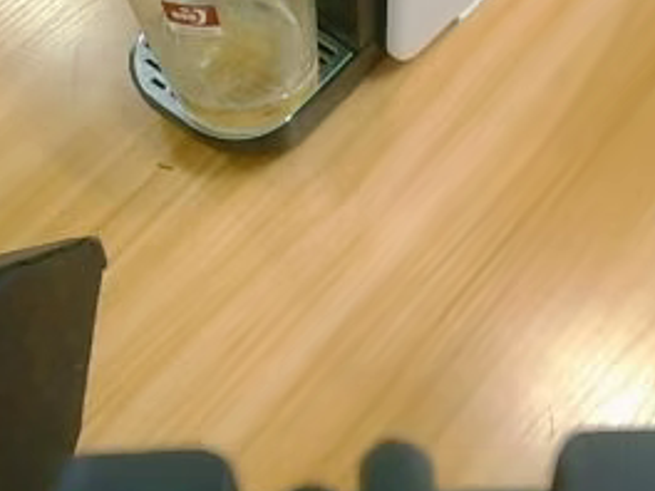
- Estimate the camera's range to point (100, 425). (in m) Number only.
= 0.293
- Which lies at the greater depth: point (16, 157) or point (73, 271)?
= point (16, 157)
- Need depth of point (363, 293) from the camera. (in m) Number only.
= 0.311
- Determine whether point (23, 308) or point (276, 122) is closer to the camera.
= point (23, 308)
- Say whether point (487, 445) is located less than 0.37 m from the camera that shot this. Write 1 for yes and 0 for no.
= 1
